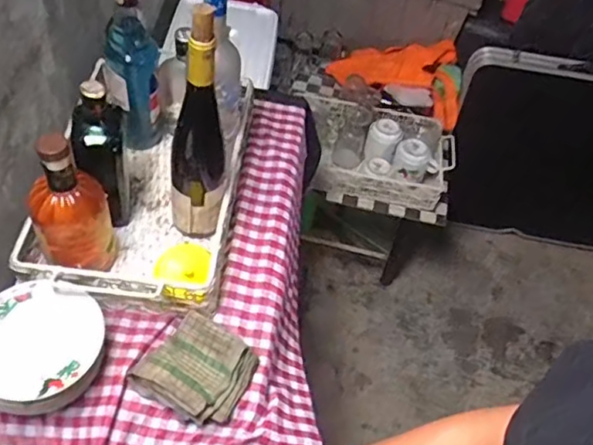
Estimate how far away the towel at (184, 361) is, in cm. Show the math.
Endpoints: (136, 362), (230, 417)
Actual span ≈ 13.5 cm
Span in the image = √((230 − 136)² + (417 − 362)²) = 109 px
Focal length ≈ 590 px
Distance from the camera = focal length × actual span ÷ span in the image = 590 × 13.5 ÷ 109 = 73.1 cm
